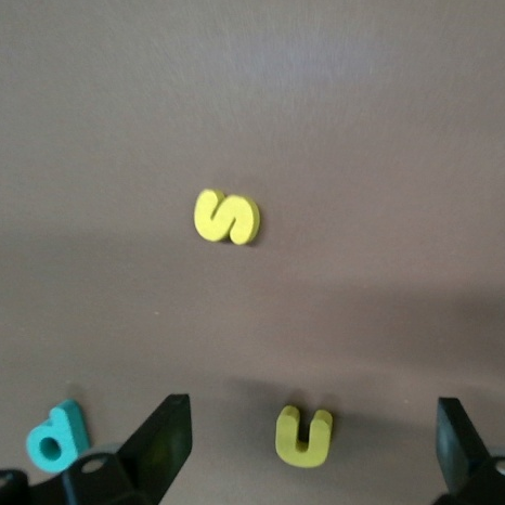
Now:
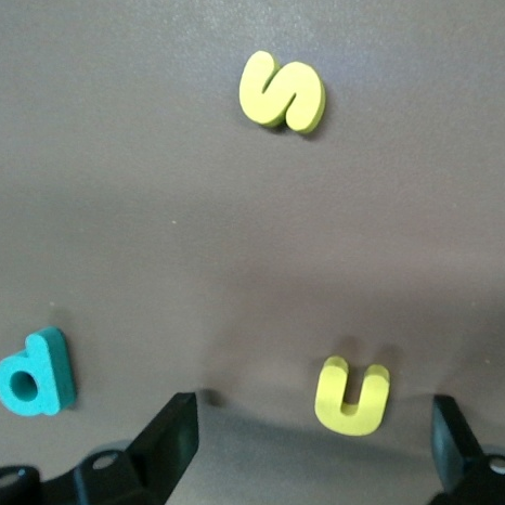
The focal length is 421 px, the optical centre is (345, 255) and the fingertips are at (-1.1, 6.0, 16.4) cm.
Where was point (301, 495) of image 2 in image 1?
out of view
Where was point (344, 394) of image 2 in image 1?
[298, 434]
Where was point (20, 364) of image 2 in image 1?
[46, 432]
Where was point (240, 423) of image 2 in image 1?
[222, 463]
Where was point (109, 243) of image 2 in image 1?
[109, 332]
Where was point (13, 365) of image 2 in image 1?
[41, 433]
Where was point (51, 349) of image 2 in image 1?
[70, 417]
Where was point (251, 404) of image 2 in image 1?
[229, 450]
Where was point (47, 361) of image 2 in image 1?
[67, 427]
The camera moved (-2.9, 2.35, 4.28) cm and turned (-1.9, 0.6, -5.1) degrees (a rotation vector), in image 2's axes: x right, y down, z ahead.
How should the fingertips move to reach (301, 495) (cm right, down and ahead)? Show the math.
In image 1: out of view, so can't triangulate
Estimated depth ≈ 15.8 cm
Right of the camera = (x - centre x) · depth / focal length = (301 - 345) · 15.8 / 421 = -1.7 cm
Down from the camera = (y - centre y) · depth / focal length = (495 - 255) · 15.8 / 421 = 9.0 cm
From the fingertips = (right, down, depth) - fingertips = (-1.7, 9.0, 15.8) - (-1.1, 6.0, 16.4) = (-0.6, 3.0, -0.6) cm
Between the fingers? no
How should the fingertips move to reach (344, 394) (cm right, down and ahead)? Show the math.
In image 1: (298, 434)
Lens distortion: small
With the camera's turn undone = (298, 434) rotated by (1.9, -0.6, 5.1) degrees = (279, 413)
Parallax in x = 279 - 344 = -65 px
Pixels from centre = 279 - 345 = -66 px
Depth = (focal length · move right - pixels from centre · move ahead) / parallax = (421 · (-2.9) - (-66) · 4.28) / (-65) = (-1220.9 - (-282.48)) / (-65) = -938.42 / (-65) = 14.4 cm
Right of the camera = (x - centre x) · depth / focal length = (344 - 345) · 14.4 / 421 = 0.0 cm
Down from the camera = (y - centre y) · depth / focal length = (394 - 255) · 14.4 / 421 = 4.8 cm
From the fingertips = (right, down, depth) - fingertips = (0.0, 4.8, 14.4) - (-1.1, 6.0, 16.4) = (1.1, -1.2, -2.0) cm
Between the fingers? maybe
